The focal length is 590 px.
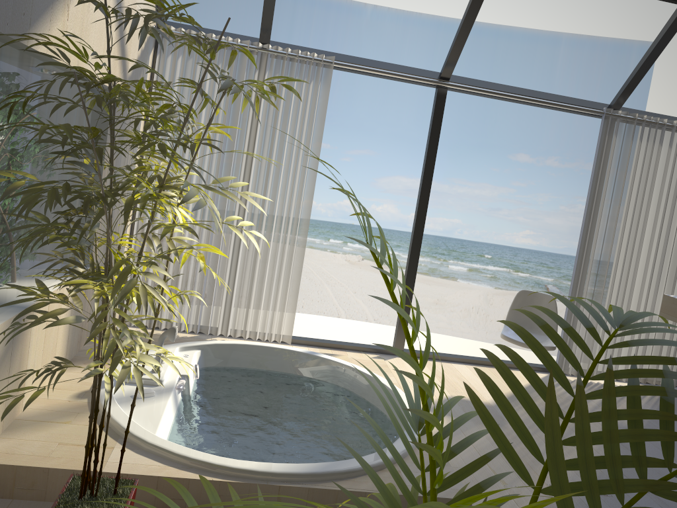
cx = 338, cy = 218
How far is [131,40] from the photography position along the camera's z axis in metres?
3.36

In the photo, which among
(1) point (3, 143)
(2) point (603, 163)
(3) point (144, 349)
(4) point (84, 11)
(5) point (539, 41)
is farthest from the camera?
(5) point (539, 41)

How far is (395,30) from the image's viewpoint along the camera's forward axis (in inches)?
568

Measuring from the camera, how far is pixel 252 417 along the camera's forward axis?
9.69ft

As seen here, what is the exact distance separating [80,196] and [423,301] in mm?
13917

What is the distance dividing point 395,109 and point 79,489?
44.4ft

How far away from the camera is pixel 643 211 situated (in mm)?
4544

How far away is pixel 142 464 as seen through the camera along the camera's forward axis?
7.11 ft

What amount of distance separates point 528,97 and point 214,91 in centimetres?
226

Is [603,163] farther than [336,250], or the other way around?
[336,250]

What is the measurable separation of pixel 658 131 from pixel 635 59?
10.9 meters

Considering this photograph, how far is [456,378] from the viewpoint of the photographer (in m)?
4.17

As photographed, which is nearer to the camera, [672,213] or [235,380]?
[235,380]

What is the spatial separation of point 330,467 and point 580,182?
1350 cm

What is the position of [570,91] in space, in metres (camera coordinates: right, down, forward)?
(5.63, -3.09, 14.23)

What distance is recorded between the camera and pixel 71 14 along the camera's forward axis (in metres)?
2.33

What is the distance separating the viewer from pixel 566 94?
1424 centimetres

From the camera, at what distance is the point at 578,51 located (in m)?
14.1

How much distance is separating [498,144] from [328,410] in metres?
12.4

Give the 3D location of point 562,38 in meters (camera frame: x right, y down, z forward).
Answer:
(5.43, -4.37, 14.19)

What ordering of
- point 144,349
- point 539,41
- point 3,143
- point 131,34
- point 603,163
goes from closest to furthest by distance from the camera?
1. point 131,34
2. point 144,349
3. point 3,143
4. point 603,163
5. point 539,41

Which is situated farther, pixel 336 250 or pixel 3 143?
pixel 336 250

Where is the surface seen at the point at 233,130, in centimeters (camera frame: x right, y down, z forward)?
(-73, -61, 406)
